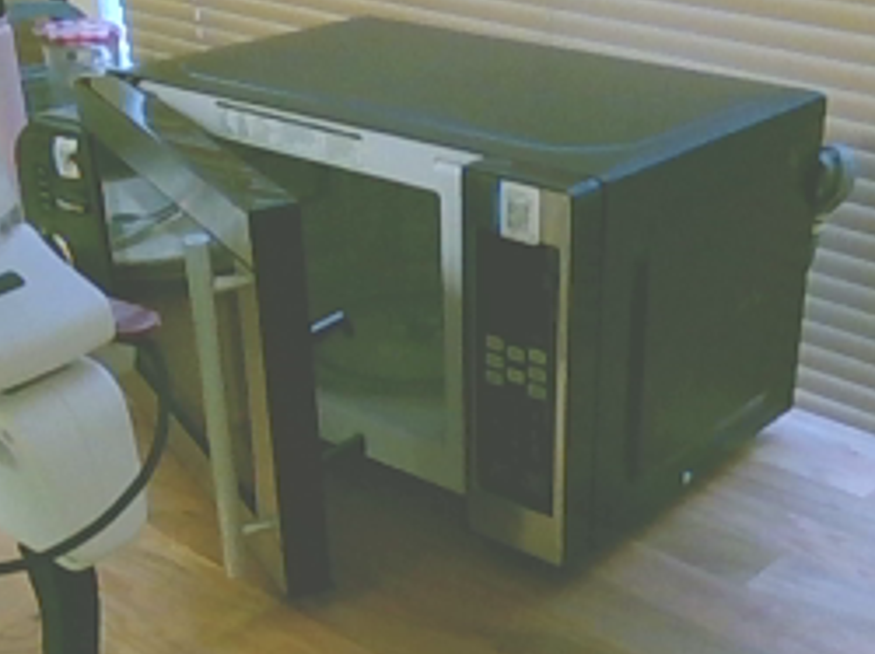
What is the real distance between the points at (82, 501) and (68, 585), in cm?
7.2
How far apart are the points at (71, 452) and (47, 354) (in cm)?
3.7
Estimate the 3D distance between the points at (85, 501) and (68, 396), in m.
0.040
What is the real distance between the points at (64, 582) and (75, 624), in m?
0.026
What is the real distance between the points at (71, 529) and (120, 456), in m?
0.034
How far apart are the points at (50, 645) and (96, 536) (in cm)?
8.8
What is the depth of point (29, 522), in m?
0.543
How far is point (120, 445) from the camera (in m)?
0.533
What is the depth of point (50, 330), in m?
0.506
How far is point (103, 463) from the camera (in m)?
0.528
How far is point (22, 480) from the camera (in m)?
0.532
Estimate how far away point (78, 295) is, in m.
0.523
